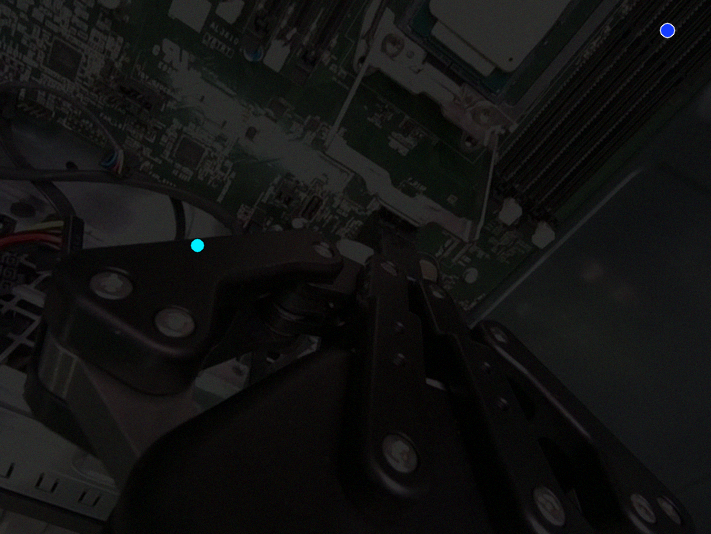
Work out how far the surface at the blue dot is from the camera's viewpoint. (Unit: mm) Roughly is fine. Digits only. 165
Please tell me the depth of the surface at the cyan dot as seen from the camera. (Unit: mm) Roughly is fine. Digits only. 91
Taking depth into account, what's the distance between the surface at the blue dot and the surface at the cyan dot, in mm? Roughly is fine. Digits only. 189
